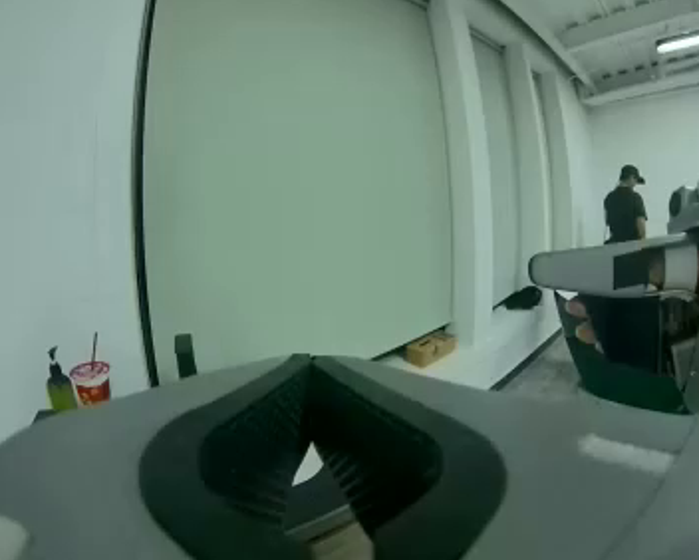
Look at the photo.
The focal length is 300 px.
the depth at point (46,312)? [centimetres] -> Approximately 54.1 cm
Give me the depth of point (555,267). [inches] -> Approximately 7.7 in
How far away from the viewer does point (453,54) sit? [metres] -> Approximately 1.364 m
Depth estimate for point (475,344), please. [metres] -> Approximately 1.682 m
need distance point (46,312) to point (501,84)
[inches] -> Approximately 112.8 in
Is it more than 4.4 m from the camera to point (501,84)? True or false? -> False
